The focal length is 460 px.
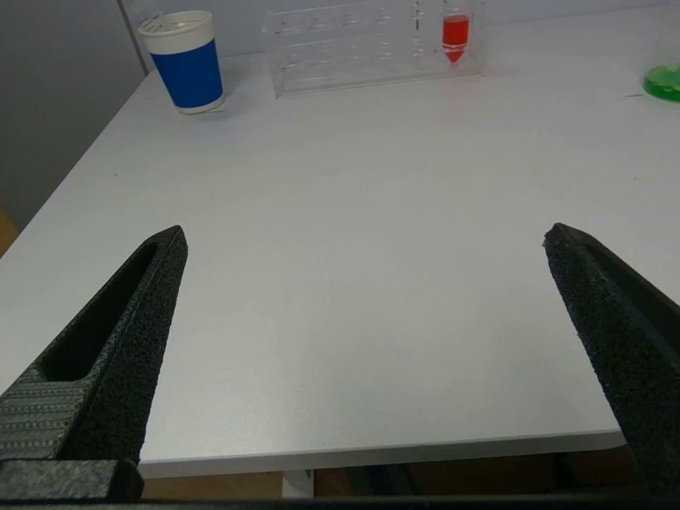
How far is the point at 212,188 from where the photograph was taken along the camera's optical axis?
15.79 inches

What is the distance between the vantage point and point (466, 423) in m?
0.22

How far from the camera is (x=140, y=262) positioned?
102 mm

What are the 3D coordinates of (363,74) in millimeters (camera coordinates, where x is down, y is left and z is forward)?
(-215, -28, 540)

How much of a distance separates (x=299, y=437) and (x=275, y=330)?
70mm

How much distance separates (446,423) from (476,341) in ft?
0.17

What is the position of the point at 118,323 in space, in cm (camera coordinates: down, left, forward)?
(1.3, 4.3, 8.7)

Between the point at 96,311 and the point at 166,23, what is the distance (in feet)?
1.74

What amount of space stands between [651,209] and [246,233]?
28.8cm

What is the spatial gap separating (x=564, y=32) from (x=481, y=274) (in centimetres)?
47.2

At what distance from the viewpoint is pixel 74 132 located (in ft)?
2.73

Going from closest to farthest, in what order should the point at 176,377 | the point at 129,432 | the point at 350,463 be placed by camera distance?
the point at 129,432, the point at 350,463, the point at 176,377

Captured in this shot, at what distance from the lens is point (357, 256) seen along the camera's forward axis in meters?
0.31

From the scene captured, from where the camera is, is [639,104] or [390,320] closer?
[390,320]

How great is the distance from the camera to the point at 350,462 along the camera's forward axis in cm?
22.0

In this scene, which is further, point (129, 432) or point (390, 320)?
point (390, 320)

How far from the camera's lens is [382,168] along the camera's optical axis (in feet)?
1.29

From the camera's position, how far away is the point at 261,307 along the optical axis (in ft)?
0.94

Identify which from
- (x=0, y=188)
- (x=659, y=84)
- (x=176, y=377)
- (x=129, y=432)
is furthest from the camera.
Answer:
(x=0, y=188)

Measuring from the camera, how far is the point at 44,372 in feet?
0.24

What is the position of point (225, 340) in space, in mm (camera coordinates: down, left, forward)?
(51, 68, 272)

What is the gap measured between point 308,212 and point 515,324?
174 mm

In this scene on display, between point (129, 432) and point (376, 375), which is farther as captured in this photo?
point (376, 375)
